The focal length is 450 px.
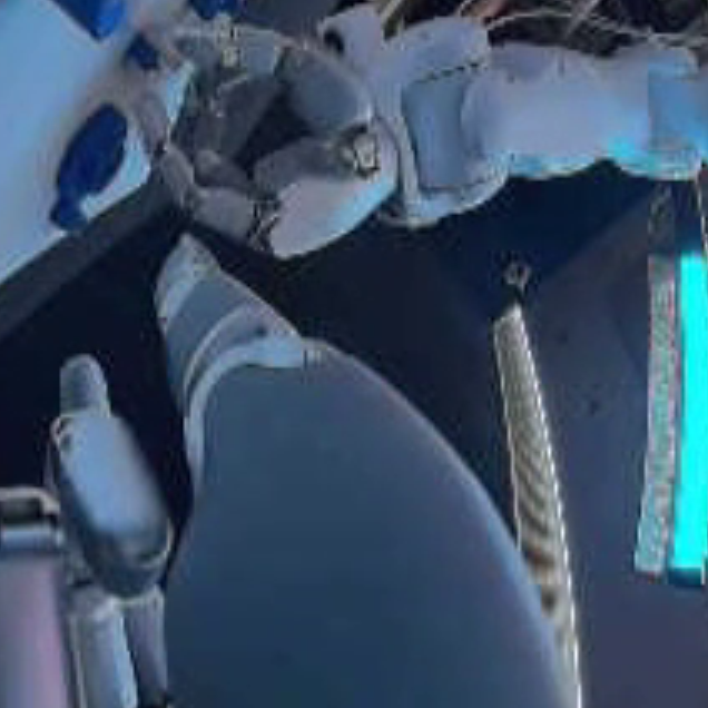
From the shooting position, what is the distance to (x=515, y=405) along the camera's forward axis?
9.360 feet

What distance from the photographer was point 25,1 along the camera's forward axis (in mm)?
119

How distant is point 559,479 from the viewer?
225.3 centimetres

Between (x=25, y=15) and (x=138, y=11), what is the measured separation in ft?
0.308

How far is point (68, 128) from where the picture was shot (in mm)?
217

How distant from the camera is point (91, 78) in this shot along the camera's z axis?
20.7 cm

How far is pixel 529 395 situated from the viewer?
279.8 cm

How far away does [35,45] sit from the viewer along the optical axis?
5.56 inches

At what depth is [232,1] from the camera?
273mm

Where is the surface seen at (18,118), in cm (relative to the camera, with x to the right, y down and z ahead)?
(-14.6, -9.7, 16.2)

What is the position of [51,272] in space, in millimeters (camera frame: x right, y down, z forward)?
(-279, -73, 360)

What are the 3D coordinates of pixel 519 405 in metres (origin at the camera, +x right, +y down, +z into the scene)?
(1.049, 0.230, 2.829)

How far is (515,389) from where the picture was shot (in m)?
2.949
